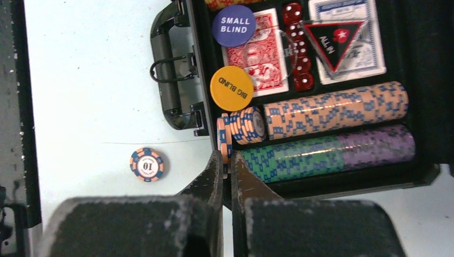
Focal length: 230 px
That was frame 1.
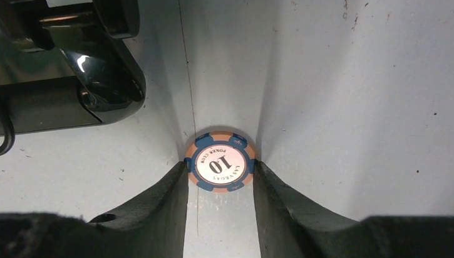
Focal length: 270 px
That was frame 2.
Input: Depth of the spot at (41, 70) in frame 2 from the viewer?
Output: 12.2 cm
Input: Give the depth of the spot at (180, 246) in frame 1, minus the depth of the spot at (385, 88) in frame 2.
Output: -9.8 cm
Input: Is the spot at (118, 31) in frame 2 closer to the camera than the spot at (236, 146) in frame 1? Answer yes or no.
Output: Yes
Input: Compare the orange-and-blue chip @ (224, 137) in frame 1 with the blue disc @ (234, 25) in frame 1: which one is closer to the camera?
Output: The orange-and-blue chip
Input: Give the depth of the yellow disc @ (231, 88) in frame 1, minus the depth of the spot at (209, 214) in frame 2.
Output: 7.2 cm
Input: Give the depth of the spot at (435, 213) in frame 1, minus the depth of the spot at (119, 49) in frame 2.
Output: 18.0 cm
